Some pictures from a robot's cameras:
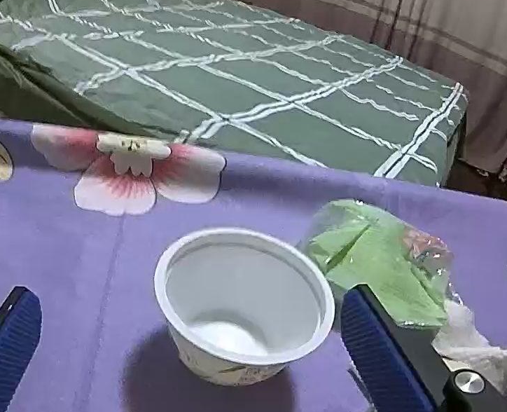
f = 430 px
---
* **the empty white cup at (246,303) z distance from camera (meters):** 0.264
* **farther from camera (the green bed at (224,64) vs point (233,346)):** green bed at (224,64)
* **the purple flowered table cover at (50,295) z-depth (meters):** 0.236
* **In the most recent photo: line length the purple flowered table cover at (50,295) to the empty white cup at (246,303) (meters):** 0.120
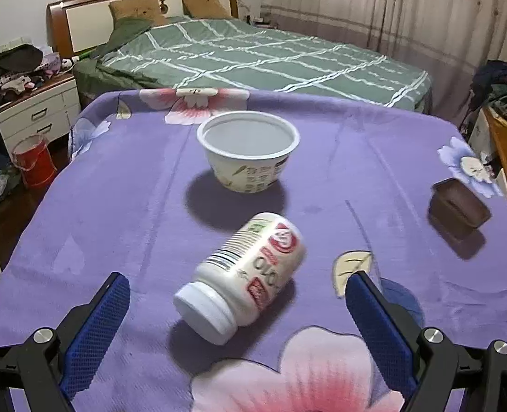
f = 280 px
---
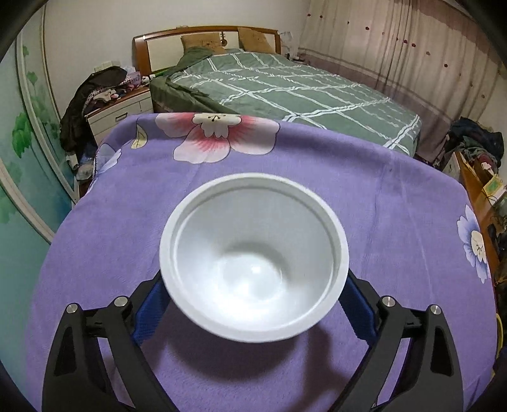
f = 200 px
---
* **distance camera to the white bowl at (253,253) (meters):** 0.141
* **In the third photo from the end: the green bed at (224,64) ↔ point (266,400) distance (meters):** 1.201
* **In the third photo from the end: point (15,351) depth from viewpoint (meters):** 0.087
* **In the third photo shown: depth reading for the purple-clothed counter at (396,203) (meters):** 0.184
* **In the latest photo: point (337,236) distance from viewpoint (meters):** 0.094
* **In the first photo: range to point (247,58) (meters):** 1.414
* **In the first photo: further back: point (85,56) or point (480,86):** point (480,86)
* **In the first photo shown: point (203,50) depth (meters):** 1.392
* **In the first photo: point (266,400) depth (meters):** 0.221
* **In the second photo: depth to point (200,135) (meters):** 0.245
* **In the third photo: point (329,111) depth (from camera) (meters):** 0.779
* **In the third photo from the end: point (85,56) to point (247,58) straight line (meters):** 0.565
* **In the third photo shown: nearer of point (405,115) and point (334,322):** point (334,322)
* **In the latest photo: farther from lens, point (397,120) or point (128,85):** point (128,85)
